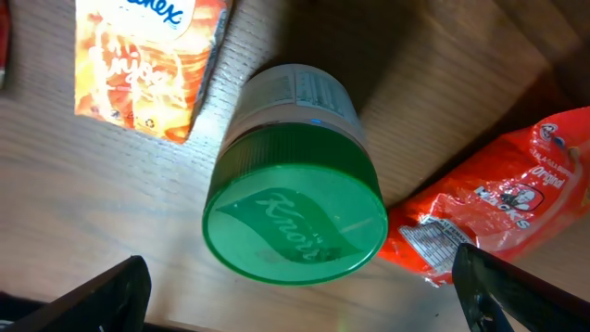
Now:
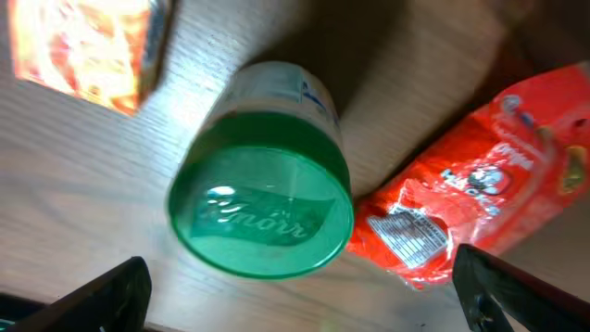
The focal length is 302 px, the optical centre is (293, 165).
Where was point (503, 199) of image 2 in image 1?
[533, 215]
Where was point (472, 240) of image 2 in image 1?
[500, 248]
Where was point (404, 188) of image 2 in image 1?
[436, 201]
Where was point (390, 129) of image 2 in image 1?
[423, 146]
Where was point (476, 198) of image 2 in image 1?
[507, 213]
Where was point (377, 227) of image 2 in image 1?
[409, 237]
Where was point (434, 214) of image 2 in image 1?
[464, 224]
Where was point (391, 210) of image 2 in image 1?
[422, 221]
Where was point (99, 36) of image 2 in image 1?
[160, 75]
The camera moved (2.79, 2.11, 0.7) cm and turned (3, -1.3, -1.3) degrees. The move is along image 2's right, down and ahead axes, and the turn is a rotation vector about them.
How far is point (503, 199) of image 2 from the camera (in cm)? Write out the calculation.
In image 1: (533, 215)
Lens distortion: small
Without the rotation = (533, 215) rotated by (-3, 1.3, 1.3) degrees = (546, 238)
Disparity in x = 546 − 503 = 43 px
Pixels from centre = 546 − 293 = 253 px
Depth = (focal length × move right − pixels from centre × move ahead) / disparity = (302 × 2.79 − 253 × 0.7) / 43 = (842.58 − 177.1) / 43 = 665.48 / 43 = 15.5 cm
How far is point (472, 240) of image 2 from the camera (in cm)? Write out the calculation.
In image 1: (500, 248)
Lens distortion: small
Without the rotation = (500, 248) rotated by (-3, 1.3, 1.3) degrees = (512, 272)
Disparity in x = 512 − 472 = 40 px
Pixels from centre = 512 − 293 = 219 px
Depth = (focal length × move right − pixels from centre × move ahead) / disparity = (302 × 2.79 − 219 × 0.7) / 40 = (842.58 − 153.3) / 40 = 689.28 / 40 = 17.2 cm
